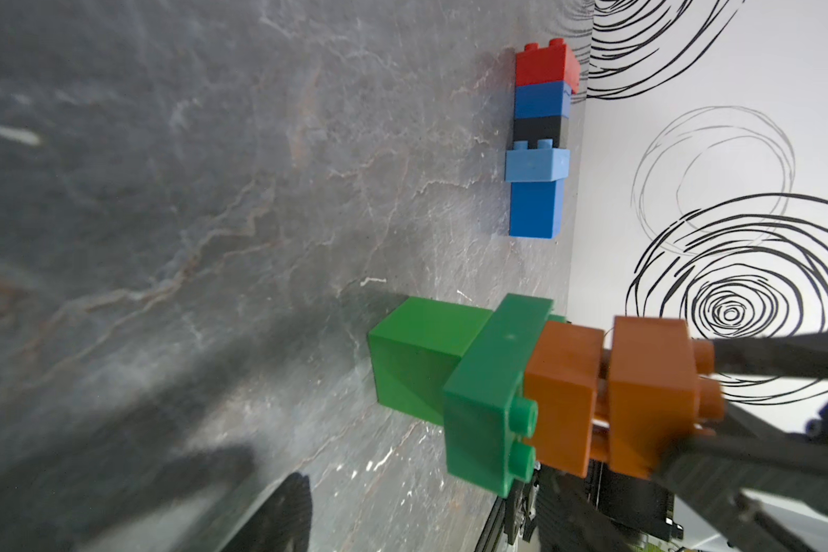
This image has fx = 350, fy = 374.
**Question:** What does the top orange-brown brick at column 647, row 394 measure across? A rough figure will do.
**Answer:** approximately 0.03 m

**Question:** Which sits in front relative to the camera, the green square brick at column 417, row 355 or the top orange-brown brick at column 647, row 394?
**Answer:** the top orange-brown brick

